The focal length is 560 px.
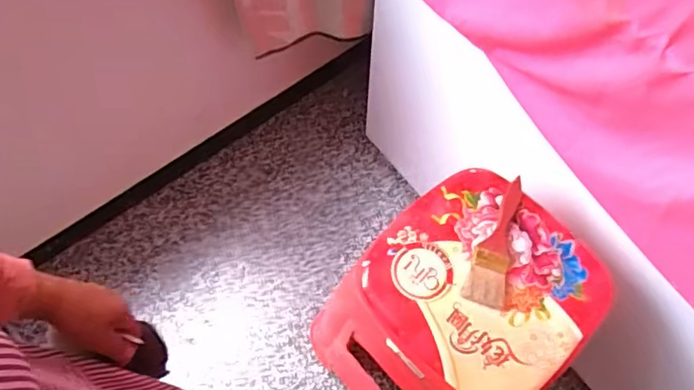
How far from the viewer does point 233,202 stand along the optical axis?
4.694 feet

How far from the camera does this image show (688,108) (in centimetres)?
58.7

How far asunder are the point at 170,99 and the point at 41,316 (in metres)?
0.765

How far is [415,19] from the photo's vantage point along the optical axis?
116.3cm

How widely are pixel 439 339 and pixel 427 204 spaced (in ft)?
0.624

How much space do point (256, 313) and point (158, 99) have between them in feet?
1.735

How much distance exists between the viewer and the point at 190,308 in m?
1.318

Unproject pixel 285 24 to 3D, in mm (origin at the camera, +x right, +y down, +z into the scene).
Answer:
(-124, -345, 1142)

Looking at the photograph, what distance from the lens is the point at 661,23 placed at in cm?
57.7

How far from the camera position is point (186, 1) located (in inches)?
37.02

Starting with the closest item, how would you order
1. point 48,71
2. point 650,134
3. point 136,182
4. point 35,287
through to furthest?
point 35,287 < point 650,134 < point 48,71 < point 136,182

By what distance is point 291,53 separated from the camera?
48.45 inches

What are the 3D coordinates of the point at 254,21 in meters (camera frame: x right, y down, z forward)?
(-0.181, -0.341, 1.110)

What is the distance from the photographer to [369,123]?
1.446 m

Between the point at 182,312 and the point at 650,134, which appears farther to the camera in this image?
the point at 182,312

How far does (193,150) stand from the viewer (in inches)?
55.08

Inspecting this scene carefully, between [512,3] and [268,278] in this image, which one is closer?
[512,3]

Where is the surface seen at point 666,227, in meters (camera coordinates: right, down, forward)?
(0.400, 0.041, 0.706)

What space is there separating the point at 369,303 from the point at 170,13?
23.93 inches

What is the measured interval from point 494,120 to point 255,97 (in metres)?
0.567

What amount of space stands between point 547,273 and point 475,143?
0.655m

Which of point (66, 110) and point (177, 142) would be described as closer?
point (66, 110)

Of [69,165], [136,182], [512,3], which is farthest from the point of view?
[136,182]
